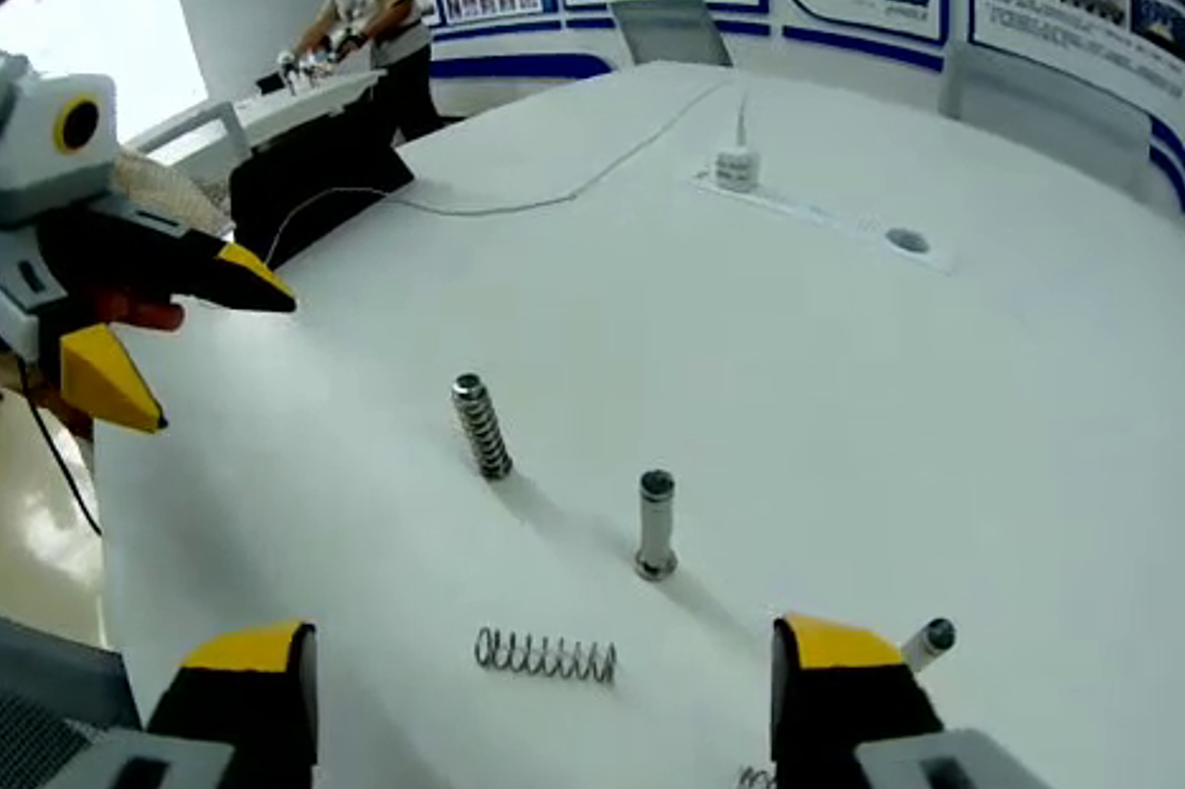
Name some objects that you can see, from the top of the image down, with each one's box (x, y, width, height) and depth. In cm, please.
metal spring: [452, 373, 61, 106]; 22.0 cm
metal spring: [475, 627, 142, 58]; 18.8 cm

